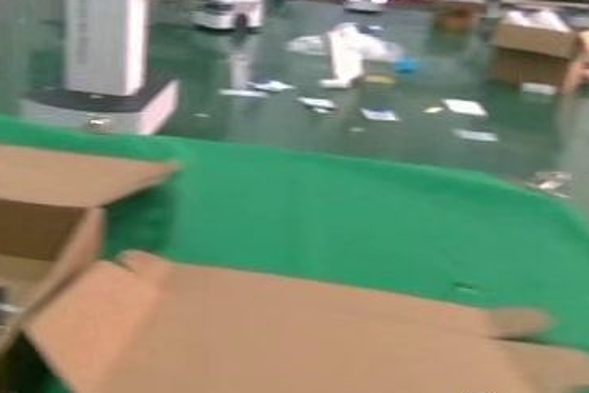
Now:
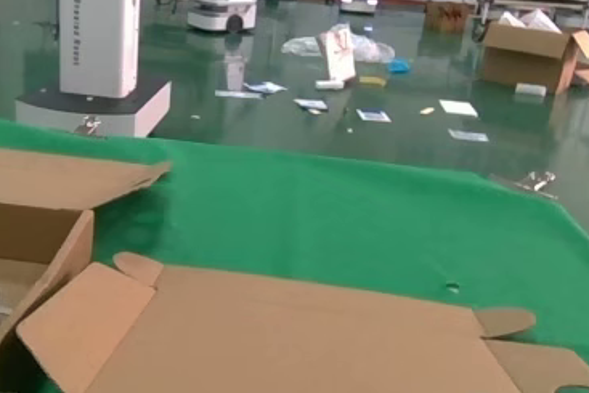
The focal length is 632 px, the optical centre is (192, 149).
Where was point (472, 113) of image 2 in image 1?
[480, 112]
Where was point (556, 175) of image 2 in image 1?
[564, 175]
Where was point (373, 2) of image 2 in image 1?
[379, 1]
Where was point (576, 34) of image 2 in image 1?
[584, 33]
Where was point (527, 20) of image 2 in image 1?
[534, 19]
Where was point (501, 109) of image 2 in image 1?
[508, 109]
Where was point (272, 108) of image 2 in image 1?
[277, 106]
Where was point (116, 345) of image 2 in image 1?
[125, 344]
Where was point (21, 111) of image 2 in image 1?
[28, 109]
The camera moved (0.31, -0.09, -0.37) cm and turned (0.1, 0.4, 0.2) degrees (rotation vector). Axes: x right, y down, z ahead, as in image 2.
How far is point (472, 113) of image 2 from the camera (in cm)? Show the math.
Same point in image 1: (480, 112)
Lens distortion: small
Corrected for the turn = (480, 112) rotated by (-0.1, -0.4, -0.2) degrees = (475, 112)
Disparity in x = 475 - 472 = 3 px, too small to triangulate
Depth by eye ≈ 363.5 cm
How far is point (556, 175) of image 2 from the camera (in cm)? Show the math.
Same point in image 1: (564, 175)
Lens distortion: small
Corrected for the turn = (564, 175) rotated by (-0.1, -0.4, -0.2) degrees = (558, 175)
Disparity in x = 558 - 556 = 2 px, too small to triangulate
Depth by eye ≈ 284.1 cm
